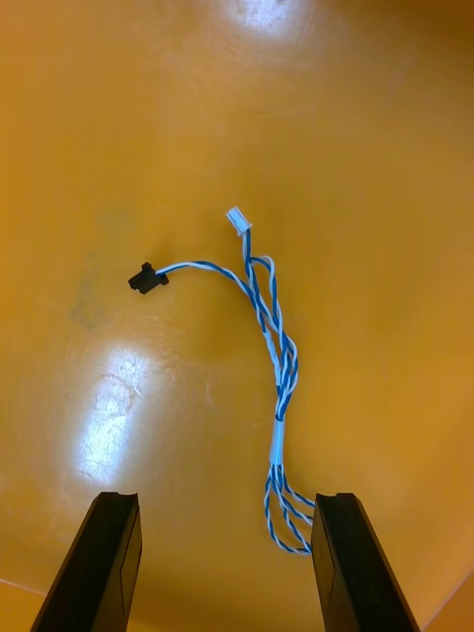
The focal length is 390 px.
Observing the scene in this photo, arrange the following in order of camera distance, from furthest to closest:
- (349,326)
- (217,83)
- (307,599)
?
(307,599)
(349,326)
(217,83)

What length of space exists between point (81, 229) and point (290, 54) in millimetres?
90

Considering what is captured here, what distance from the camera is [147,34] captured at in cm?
12.0

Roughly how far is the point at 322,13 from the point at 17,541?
0.251 metres

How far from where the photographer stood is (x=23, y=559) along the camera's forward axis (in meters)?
0.192

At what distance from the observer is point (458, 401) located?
154mm

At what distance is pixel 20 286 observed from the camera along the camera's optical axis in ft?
0.483

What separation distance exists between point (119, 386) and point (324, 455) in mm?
90

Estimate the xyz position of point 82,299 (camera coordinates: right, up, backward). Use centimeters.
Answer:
(-5.5, 0.6, -14.7)

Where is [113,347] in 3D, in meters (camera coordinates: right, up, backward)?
(-0.045, -0.012, -0.153)

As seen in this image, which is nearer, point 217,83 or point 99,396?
point 217,83

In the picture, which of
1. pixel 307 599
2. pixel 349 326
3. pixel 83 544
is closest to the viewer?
pixel 83 544

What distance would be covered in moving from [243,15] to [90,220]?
8.2 cm

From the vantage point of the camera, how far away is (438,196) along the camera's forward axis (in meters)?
0.131

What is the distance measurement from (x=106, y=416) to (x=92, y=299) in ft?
0.166

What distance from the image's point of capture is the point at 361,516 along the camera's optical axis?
9.2cm

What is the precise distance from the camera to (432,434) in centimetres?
15.9

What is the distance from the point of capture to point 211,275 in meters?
0.142

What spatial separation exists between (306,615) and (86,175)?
0.746ft

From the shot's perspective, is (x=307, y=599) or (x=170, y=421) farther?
(x=307, y=599)

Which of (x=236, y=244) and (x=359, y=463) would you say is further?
(x=359, y=463)

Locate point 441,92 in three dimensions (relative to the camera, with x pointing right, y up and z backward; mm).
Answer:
(67, 71, -122)

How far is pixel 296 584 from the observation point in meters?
0.188
